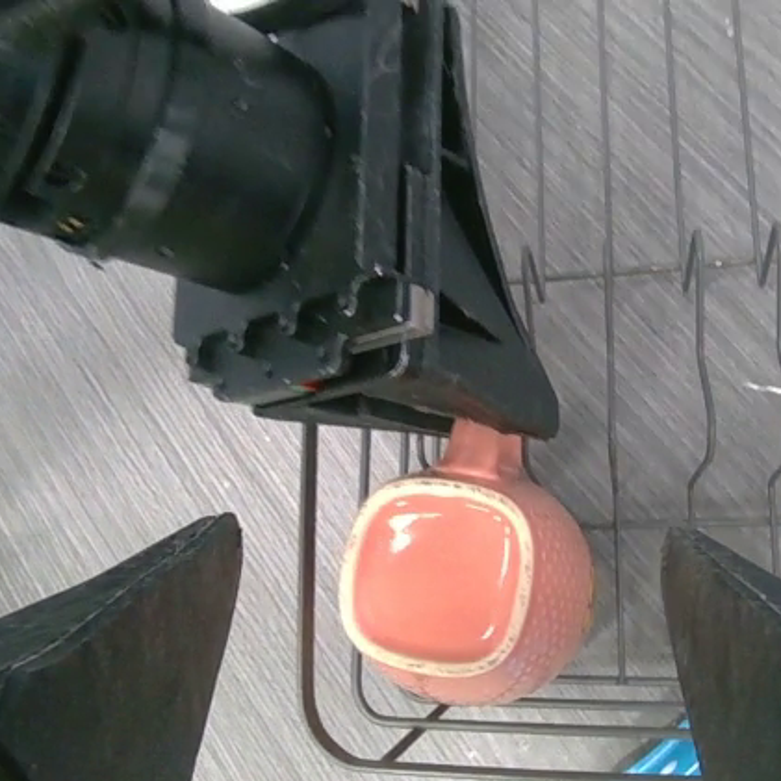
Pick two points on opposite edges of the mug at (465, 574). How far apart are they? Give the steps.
Real size: about 7.1 cm
Edges: (387, 483), (553, 678)
Apparent size = sqrt((553 - 387)^2 + (678 - 483)^2) = 256 px
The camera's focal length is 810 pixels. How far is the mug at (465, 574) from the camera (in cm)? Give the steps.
Depth = focal length * real size / apparent size = 810 * 7.1 / 256 = 22.5 cm
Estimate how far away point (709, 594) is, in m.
0.12
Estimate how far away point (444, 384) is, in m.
0.19
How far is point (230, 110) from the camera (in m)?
0.15
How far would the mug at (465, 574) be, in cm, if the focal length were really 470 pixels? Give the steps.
Depth = focal length * real size / apparent size = 470 * 7.1 / 256 = 13.0 cm
